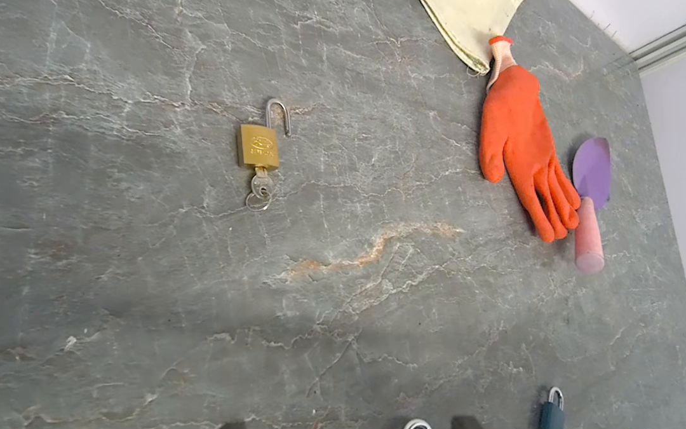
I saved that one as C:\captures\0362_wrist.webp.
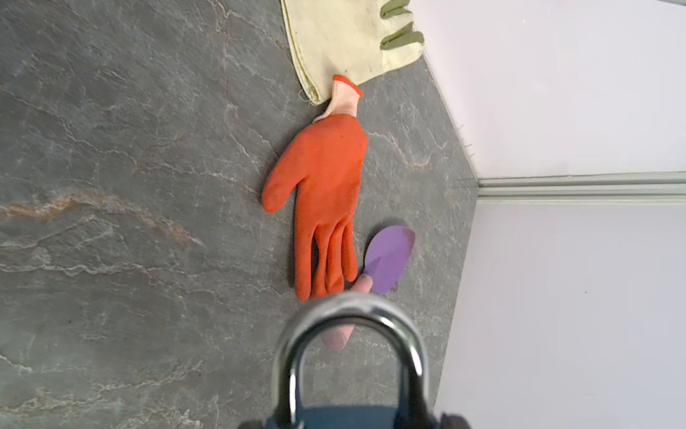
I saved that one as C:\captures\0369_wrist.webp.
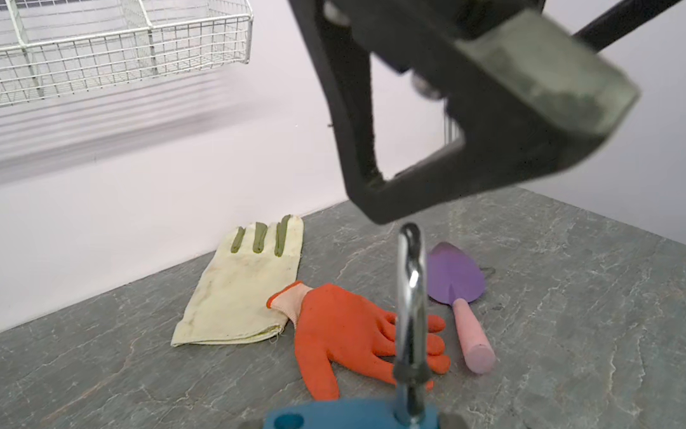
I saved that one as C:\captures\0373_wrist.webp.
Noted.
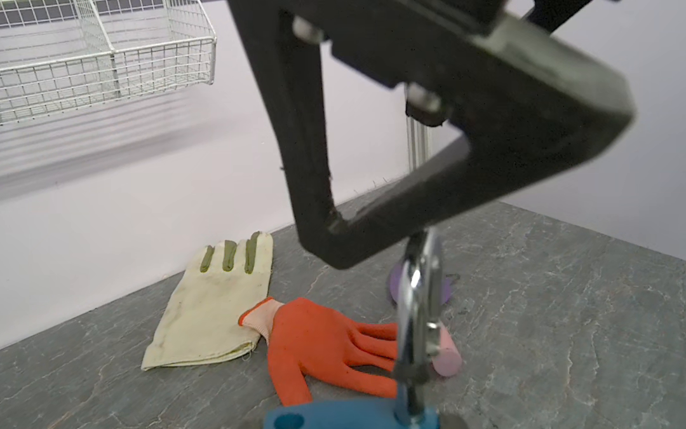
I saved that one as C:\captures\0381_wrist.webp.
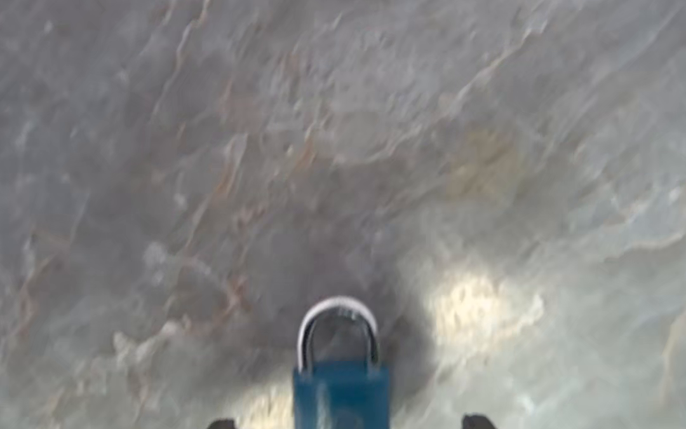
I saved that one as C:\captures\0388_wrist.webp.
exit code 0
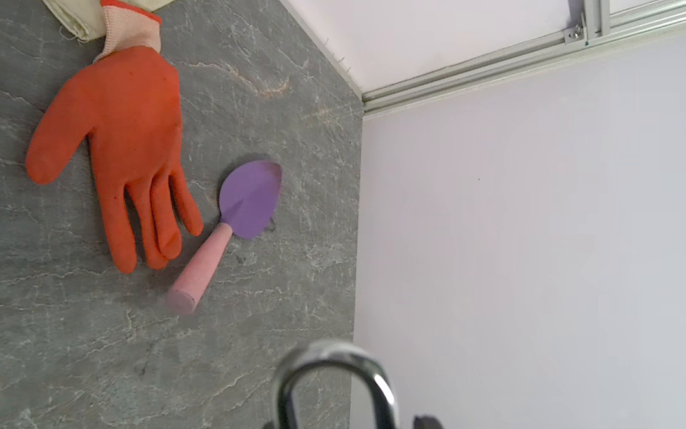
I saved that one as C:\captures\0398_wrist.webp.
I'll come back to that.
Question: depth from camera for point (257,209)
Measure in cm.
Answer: 48.2cm

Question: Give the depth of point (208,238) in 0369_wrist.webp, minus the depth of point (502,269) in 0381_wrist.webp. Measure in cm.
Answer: -23.5cm

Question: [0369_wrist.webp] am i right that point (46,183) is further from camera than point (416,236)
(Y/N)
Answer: N

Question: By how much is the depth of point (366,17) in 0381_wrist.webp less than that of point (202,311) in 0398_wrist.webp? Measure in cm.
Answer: 35.5cm

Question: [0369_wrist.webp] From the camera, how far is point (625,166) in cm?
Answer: 73.7cm

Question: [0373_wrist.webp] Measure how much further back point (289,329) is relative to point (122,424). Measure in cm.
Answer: 8.5cm

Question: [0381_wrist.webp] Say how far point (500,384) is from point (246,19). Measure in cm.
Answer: 40.6cm

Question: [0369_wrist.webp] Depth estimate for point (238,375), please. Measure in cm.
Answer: 34.9cm

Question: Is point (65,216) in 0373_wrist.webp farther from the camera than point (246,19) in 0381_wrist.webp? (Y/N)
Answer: Y

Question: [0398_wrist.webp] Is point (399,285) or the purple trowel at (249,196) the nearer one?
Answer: The purple trowel at (249,196)

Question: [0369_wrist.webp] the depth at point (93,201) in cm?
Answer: 25.5cm

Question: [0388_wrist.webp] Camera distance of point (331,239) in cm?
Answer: 11.1cm

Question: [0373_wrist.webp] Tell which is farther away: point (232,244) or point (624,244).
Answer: Point (232,244)

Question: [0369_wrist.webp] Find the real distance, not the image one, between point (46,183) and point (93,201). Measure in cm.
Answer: 2.7cm

